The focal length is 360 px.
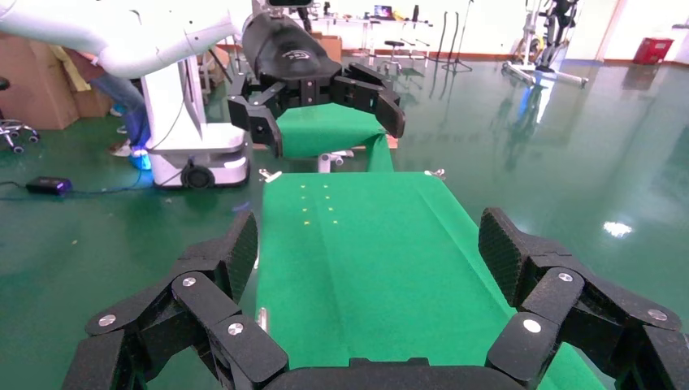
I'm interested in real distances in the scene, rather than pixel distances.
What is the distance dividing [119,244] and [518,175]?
2325 mm

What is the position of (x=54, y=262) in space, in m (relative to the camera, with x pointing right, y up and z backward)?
(-1.240, -0.268, -1.489)

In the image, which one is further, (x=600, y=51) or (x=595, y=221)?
(x=600, y=51)

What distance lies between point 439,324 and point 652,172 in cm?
262.4

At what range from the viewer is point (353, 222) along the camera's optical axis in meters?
0.937

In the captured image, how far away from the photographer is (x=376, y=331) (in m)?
0.656

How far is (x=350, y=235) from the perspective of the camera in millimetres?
893

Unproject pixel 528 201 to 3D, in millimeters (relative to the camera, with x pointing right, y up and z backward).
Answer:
(1076, -17, -2091)

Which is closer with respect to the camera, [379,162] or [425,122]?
[379,162]

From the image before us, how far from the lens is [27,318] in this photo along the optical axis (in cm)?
125.8

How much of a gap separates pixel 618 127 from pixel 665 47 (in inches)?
115.02

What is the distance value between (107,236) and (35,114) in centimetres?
163.2

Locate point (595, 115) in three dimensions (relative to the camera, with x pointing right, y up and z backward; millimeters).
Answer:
(2314, 776, -3272)

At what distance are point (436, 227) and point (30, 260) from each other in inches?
66.67

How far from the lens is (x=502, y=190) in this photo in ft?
7.183

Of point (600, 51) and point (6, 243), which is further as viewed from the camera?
point (600, 51)

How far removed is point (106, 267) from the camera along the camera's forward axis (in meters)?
1.479

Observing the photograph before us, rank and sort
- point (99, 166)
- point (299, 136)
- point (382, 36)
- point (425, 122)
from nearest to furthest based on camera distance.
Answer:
point (299, 136), point (99, 166), point (425, 122), point (382, 36)

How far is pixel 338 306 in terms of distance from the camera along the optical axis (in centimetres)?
70.1

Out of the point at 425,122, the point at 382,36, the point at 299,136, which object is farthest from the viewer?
the point at 382,36

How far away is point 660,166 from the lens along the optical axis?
246.7 centimetres

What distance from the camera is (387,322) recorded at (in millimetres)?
675

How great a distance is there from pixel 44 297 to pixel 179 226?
0.571 m
